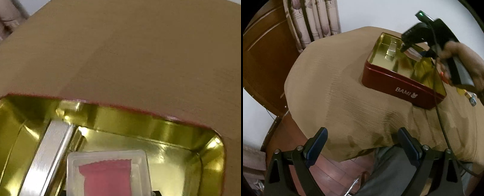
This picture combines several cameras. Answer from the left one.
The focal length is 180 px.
Tell me the distance from the viewpoint to pixel (111, 26). [m] Leave out the unit.
0.221
From this vantage point, how far off is pixel (189, 3) (m)? Leave out the unit.
0.236
depth of pixel (19, 24)
[m] Leave out the unit.
0.583
Work out how far pixel (120, 29) is from the camera's viewpoint. [m] Leave out the unit.
0.215
Between pixel (233, 45) and pixel (164, 111), what's closest to the camera?
pixel (164, 111)
